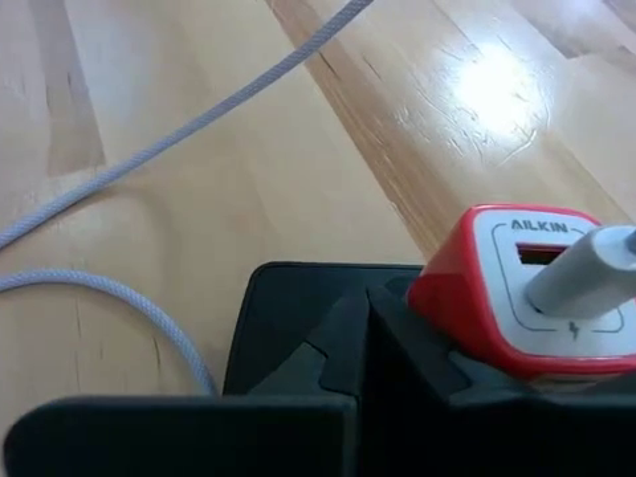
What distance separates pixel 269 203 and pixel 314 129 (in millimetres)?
40

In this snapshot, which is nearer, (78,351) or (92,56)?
(78,351)

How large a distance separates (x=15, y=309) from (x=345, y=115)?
13.1 cm

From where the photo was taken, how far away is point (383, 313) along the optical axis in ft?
0.286

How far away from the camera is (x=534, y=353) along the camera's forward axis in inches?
2.81

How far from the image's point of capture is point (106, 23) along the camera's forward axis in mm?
189

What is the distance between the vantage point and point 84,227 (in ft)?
0.469

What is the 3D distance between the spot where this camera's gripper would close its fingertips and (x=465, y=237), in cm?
3.5

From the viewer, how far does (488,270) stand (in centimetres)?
7.7

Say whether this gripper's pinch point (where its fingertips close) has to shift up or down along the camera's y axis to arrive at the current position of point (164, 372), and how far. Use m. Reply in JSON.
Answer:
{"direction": "down", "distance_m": 0.020}

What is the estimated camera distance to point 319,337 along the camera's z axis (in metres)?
0.076

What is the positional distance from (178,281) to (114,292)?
0.060ft

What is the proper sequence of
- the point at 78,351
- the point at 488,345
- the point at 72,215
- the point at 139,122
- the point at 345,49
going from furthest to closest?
the point at 345,49 > the point at 139,122 > the point at 72,215 > the point at 78,351 > the point at 488,345

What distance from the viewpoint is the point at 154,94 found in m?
0.172

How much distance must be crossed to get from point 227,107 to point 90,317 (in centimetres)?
9.1

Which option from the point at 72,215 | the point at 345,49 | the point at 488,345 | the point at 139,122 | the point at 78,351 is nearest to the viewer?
the point at 488,345

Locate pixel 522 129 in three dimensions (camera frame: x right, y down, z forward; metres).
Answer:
(0.089, -0.047, 0.182)

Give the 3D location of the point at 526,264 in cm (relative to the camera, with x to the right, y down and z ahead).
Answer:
(4.1, 0.5, 8.3)

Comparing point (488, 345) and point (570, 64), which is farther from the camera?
point (570, 64)

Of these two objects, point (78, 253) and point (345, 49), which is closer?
point (78, 253)

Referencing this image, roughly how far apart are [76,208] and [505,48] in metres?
0.202

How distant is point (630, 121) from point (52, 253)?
24.3cm

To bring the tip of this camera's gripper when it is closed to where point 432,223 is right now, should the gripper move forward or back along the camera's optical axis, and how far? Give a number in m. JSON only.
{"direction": "forward", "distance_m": 0.048}

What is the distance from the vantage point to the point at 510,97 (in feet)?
0.627

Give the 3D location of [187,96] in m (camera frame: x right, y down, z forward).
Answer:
(-0.052, -0.057, 0.173)

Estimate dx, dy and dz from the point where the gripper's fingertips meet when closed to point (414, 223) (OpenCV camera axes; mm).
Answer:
(19, -24, 47)

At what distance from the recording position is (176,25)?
0.191 metres
